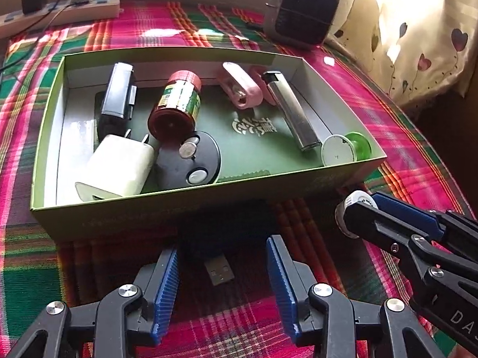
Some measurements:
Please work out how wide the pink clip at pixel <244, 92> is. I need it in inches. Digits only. 1.0
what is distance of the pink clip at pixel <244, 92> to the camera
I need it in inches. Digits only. 7.9
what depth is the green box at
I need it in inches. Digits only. 5.9
